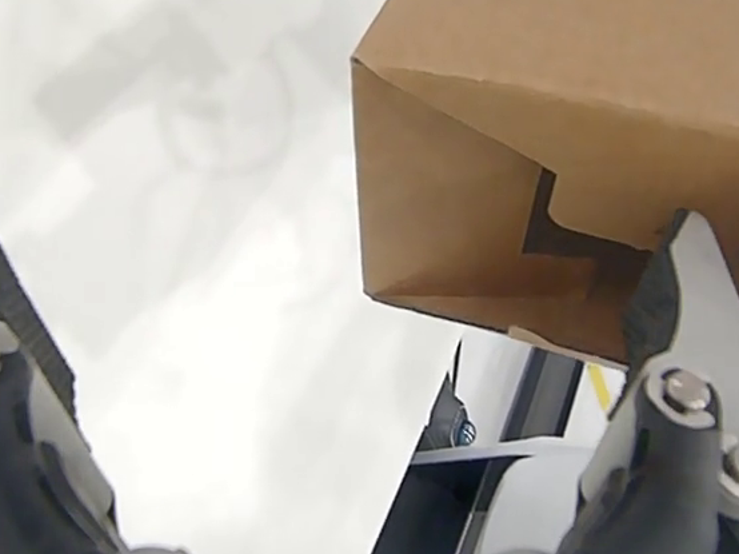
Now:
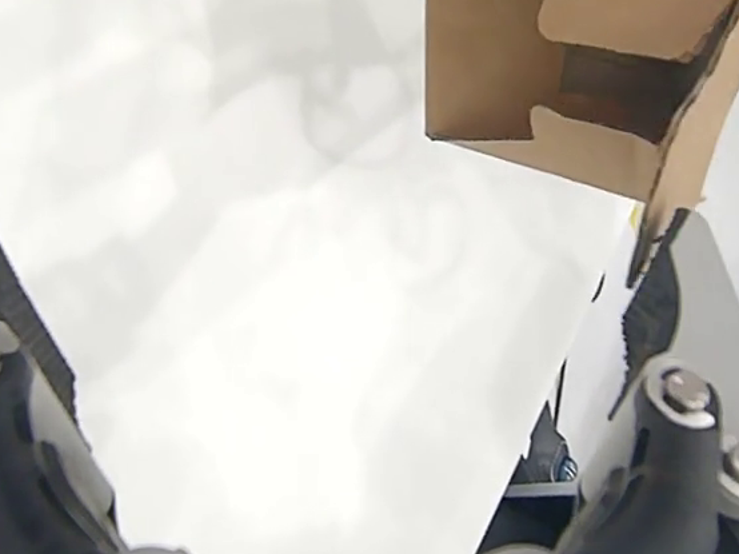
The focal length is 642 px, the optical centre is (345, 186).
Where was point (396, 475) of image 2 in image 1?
[298, 463]
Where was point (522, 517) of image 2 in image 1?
[429, 484]
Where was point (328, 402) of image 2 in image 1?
[223, 396]
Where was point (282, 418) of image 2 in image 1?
[173, 417]
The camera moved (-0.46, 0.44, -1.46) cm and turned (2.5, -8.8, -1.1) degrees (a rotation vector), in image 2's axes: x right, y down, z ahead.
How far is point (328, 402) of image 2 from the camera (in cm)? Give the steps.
In image 1: (223, 396)
Lens distortion: small
Without the rotation = (223, 396) rotated by (-2.5, 8.8, 1.1) degrees = (318, 422)
Disparity in y = 422 - 402 = 20 px
Pixels from centre = 422 - 186 = 236 px
Depth = (focal length * move down - pixels from centre * move ahead) / disparity = (642 * 0.44 - 236 * (-1.46)) / 20 = (282.48 - (-344.56)) / 20 = 627.04 / 20 = 31.4 cm
